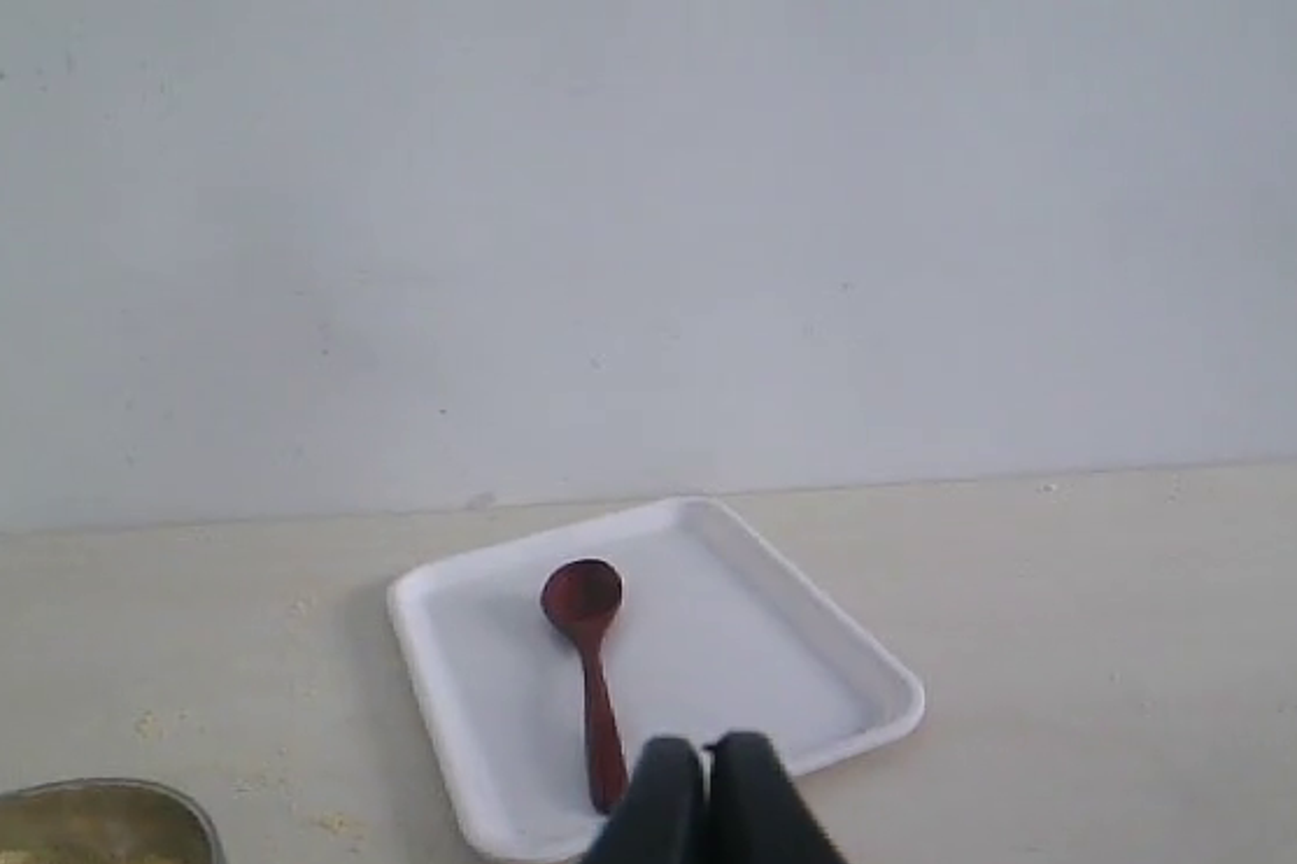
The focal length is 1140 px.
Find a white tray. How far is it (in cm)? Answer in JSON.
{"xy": [725, 641], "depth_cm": 55.3}
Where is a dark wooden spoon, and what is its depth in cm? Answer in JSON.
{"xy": [580, 595], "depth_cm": 58.0}
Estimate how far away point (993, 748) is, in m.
0.46
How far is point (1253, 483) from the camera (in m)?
0.65
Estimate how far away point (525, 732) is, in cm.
50.1
